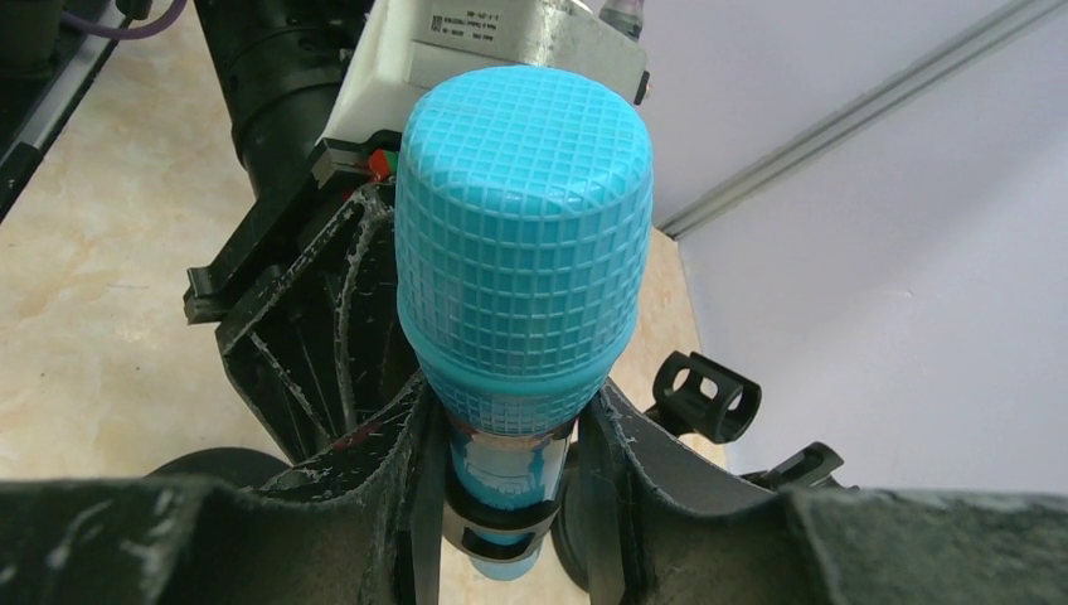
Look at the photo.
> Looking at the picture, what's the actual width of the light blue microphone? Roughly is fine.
Roughly 4 cm.
